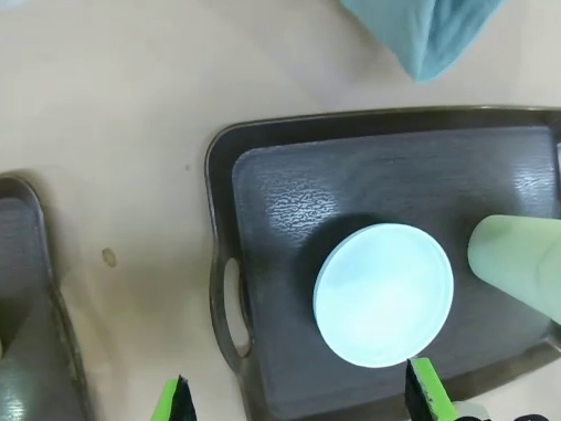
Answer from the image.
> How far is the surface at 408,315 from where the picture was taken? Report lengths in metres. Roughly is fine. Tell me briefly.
Relative to the camera, the surface at 408,315 sits at a depth of 0.29 metres.
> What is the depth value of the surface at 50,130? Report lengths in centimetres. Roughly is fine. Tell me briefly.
Looking through the camera, the surface at 50,130 is about 27 centimetres away.
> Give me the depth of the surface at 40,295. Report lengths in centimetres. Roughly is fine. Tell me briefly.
From the lens, the surface at 40,295 is about 28 centimetres away.
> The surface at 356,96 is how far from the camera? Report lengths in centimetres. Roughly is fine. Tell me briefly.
The camera is separated from the surface at 356,96 by 33 centimetres.
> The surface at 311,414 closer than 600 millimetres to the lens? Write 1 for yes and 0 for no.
1
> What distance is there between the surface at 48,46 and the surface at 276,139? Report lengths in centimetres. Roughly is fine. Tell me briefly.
The surface at 276,139 lies at a distance from the surface at 48,46 of about 20 centimetres.
